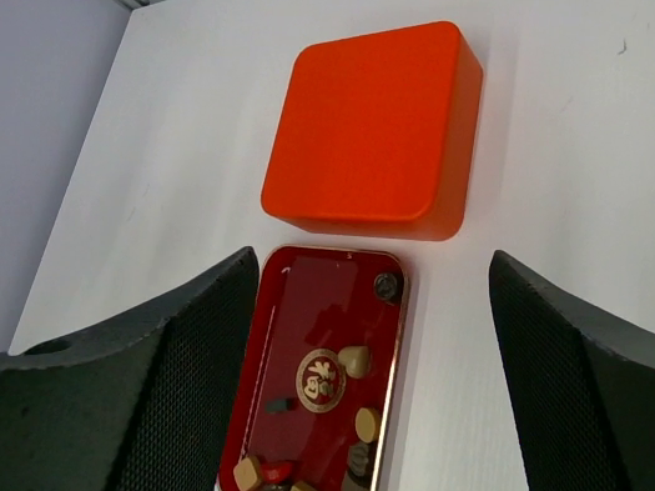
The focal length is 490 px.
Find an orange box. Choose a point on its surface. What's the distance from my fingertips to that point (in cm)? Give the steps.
Where the fingertips would meet: pixel (371, 264), depth ≈ 14.9 cm
Orange box: pixel (372, 153), depth ≈ 41.2 cm
Forward = object depth - fingertip depth = 41.2 - 14.9 = 26.3 cm
Right of the fingertips ≈ -0.5 cm
Down from the fingertips ≈ -6.2 cm
Total distance = √(forward² + right² + down²) = √(26.3² + (-0.5)² + (-6.2)²) = 27.0 cm
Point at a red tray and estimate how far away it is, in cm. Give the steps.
Pixel: (320, 302)
Opposite edges: (298, 480), (335, 250)
Apparent size = √((335 - 298)² + (480 - 250)²) = 233 px
Actual size ≈ 20.3 cm
Depth = focal length × actual size / apparent size = 490 × 20.3 / 233 = 42.7 cm
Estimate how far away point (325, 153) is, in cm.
43.9
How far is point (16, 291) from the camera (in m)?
0.759
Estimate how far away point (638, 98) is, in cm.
38.2
